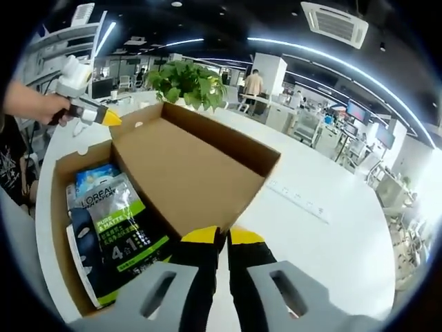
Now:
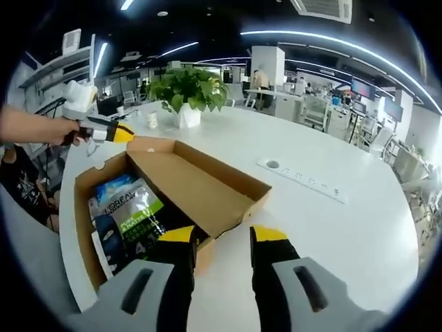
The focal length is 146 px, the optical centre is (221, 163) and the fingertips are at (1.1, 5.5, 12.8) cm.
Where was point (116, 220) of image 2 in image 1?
[93, 216]
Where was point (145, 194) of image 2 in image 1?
[126, 191]
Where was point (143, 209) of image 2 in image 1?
[123, 209]
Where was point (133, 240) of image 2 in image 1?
[110, 243]
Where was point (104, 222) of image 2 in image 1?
[80, 216]
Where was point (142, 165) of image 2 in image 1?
[126, 158]
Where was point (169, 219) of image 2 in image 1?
[149, 225]
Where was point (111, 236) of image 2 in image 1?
[86, 234]
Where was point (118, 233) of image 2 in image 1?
[94, 232]
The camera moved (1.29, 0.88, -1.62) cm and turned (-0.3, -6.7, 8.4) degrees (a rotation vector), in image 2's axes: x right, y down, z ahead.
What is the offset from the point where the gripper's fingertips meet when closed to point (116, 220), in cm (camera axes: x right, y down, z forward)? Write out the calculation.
In image 1: (93, 216)
Lens distortion: too large to triangulate
Depth by eye: about 15.9 cm
Right of the camera: about -15.2 cm
Down from the camera: about 8.2 cm
Offset = (right, down, depth) - fingertips = (-15.2, 8.2, 15.9) - (1.1, 5.5, 12.8) = (-16.3, 2.7, 3.1) cm
Would closing now pinch that exact spot? no
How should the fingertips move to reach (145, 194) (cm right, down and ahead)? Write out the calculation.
In image 1: (126, 191)
Lens distortion: too large to triangulate
Depth by eye: about 20.3 cm
Right of the camera: about -11.9 cm
Down from the camera: about 4.7 cm
Offset = (right, down, depth) - fingertips = (-11.9, 4.7, 20.3) - (1.1, 5.5, 12.8) = (-13.0, -0.8, 7.5) cm
Would closing now pinch that exact spot? no
